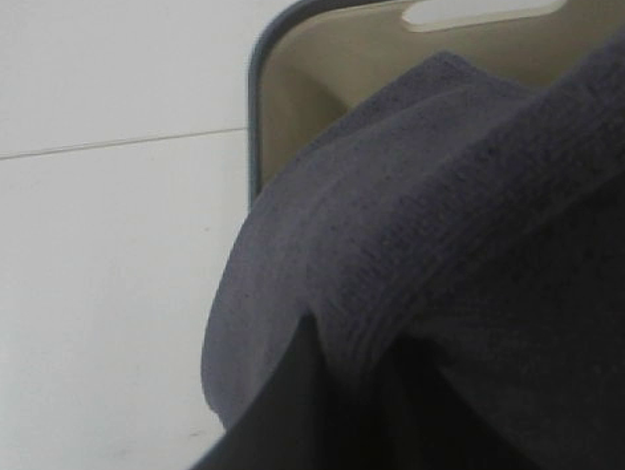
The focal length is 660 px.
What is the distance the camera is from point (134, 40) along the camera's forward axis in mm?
612

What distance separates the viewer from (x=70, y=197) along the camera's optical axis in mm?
569

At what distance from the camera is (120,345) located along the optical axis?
1.710 ft

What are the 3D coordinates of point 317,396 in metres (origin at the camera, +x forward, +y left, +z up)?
(0.090, -0.001, -0.021)

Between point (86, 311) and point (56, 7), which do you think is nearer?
point (86, 311)

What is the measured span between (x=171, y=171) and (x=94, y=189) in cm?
6.7

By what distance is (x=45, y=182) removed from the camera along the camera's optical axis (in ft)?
1.90

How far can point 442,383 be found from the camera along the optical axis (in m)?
0.09

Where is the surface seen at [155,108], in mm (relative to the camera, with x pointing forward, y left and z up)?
(585, 138, 112)

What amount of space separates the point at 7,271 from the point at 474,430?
546 mm

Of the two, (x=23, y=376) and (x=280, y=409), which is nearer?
(x=280, y=409)

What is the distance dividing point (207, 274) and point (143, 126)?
0.15 meters

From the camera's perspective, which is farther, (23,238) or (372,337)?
(23,238)

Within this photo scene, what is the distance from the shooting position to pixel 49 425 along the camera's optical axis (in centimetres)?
51.1

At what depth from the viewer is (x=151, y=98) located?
589 millimetres

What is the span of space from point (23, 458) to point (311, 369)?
48.1cm

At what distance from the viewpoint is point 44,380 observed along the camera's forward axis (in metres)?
0.52
